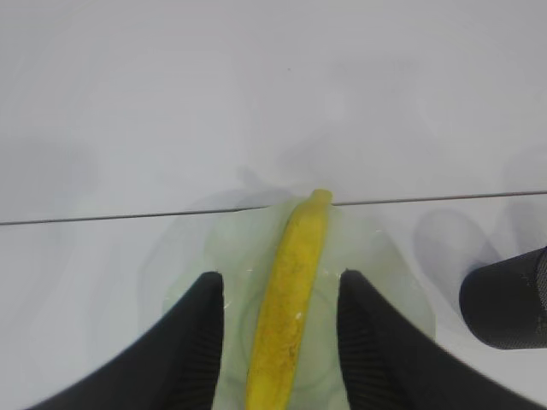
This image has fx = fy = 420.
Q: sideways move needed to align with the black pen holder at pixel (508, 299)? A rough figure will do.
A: Right by 19 centimetres.
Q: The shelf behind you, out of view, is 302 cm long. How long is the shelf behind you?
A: The shelf behind me is 302 cm long.
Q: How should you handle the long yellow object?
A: Grip it gently around its middle so it isn't squashed and doesn't tip.
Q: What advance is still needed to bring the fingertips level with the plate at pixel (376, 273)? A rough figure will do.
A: 23 centimetres.
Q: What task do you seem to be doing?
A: I seem to be picking up a banana from a pale green plate or placing it there.
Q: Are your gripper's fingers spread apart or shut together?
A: Spread apart
